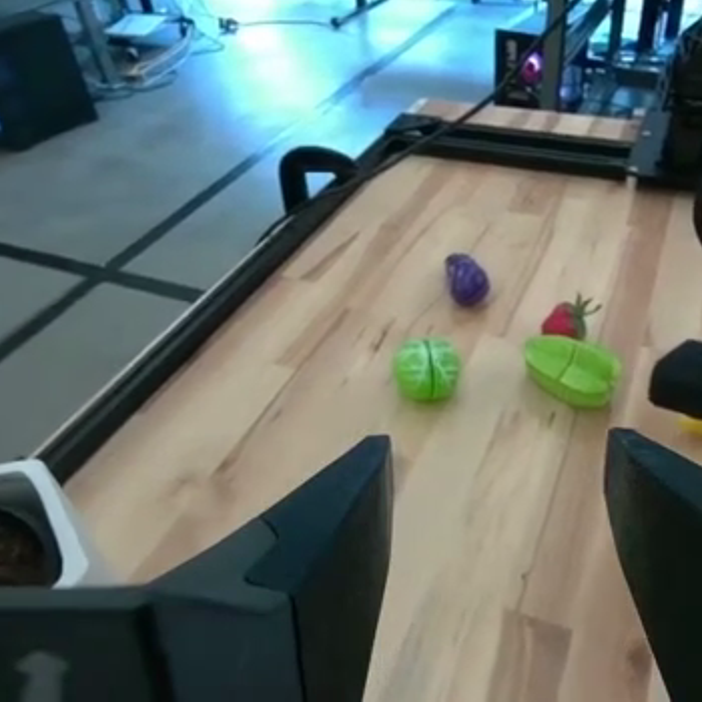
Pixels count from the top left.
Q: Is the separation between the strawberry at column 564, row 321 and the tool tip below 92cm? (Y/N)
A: Y
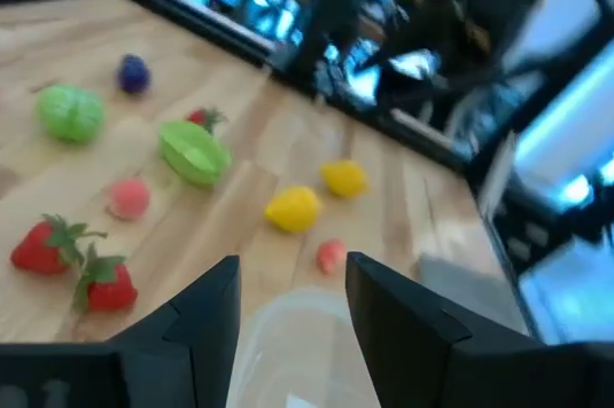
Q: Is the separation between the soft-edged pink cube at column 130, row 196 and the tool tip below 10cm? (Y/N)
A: N
